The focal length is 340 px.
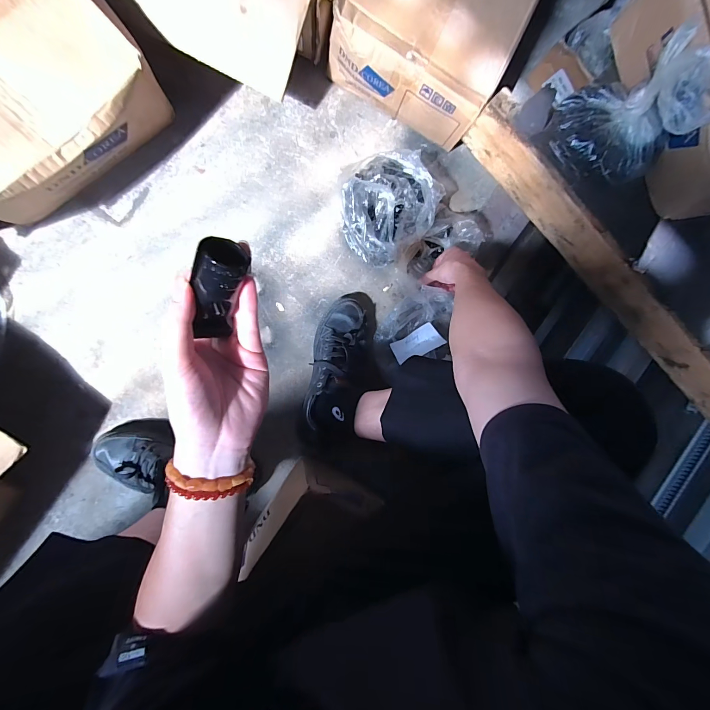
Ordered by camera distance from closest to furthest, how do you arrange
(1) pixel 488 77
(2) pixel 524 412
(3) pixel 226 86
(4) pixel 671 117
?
1. (2) pixel 524 412
2. (4) pixel 671 117
3. (1) pixel 488 77
4. (3) pixel 226 86

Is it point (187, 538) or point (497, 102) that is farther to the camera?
point (497, 102)

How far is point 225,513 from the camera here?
0.906ft

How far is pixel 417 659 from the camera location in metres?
0.23

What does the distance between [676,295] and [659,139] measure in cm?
23.8

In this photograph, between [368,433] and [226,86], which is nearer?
[368,433]

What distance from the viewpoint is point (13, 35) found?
0.43 metres

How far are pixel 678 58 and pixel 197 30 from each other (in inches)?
25.74

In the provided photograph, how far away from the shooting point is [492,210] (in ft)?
2.26

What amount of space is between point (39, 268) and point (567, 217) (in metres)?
0.88

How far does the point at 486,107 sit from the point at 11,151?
671 mm

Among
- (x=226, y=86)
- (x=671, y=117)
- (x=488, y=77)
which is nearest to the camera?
(x=671, y=117)

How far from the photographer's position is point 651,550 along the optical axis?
16.4 centimetres

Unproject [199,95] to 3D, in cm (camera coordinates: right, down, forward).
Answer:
(-27.3, -45.6, 59.5)

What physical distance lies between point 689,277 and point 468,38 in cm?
52.6

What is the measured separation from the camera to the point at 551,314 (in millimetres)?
694

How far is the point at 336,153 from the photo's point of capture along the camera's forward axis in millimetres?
639

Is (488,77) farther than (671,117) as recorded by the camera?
Yes

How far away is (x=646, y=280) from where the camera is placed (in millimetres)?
548

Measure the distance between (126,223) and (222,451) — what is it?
1.752ft

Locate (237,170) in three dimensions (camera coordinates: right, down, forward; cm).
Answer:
(-21.1, -33.3, 61.0)

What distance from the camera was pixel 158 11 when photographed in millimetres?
504

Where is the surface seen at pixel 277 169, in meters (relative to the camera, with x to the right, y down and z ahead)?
(-0.142, -0.340, 0.623)
